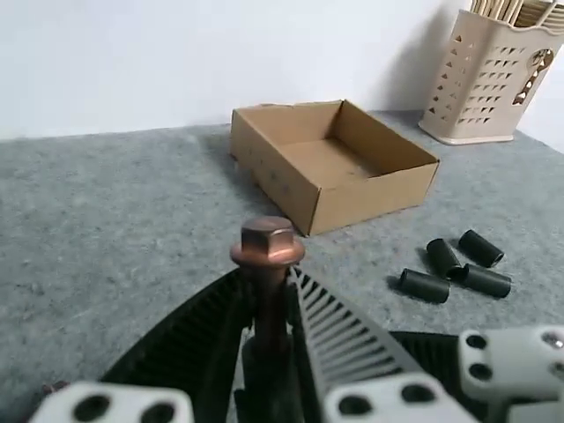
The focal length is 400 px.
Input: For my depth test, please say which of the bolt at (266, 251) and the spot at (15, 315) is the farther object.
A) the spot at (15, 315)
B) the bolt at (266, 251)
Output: A)
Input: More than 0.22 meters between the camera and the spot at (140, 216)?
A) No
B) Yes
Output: B)
